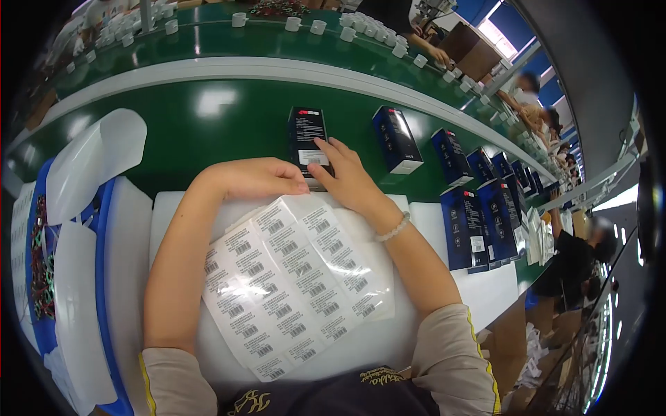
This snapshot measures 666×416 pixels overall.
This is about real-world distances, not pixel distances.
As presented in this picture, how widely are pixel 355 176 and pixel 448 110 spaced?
0.719m

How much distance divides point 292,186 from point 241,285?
5.63 inches

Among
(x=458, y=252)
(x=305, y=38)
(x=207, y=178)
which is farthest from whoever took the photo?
(x=305, y=38)

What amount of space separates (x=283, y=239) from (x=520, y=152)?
157.1 centimetres

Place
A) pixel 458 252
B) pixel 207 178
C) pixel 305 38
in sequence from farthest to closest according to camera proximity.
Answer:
pixel 305 38, pixel 458 252, pixel 207 178

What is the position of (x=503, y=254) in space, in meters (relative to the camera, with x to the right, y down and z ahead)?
(0.363, 0.090, 0.326)

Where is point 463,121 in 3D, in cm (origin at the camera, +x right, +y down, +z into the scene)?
(60.3, -39.9, 75.1)

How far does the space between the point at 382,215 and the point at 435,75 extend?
106.7 centimetres

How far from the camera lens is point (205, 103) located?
994 mm

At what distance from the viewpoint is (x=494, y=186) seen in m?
0.346

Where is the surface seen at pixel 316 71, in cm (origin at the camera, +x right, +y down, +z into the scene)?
(-3.2, -38.9, 50.4)

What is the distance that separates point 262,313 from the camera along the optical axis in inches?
9.36

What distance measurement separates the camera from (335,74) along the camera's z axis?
52.4 cm

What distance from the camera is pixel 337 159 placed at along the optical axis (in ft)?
1.080

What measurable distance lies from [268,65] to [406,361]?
733 mm

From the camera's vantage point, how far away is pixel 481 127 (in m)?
0.793

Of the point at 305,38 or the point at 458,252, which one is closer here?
the point at 458,252

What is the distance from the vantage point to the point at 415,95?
63.7 centimetres

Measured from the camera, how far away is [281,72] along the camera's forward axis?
1.570ft

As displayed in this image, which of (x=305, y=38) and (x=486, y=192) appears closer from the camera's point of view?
(x=486, y=192)

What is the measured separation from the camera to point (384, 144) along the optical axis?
48.4cm

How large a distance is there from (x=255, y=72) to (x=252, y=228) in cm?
44.8
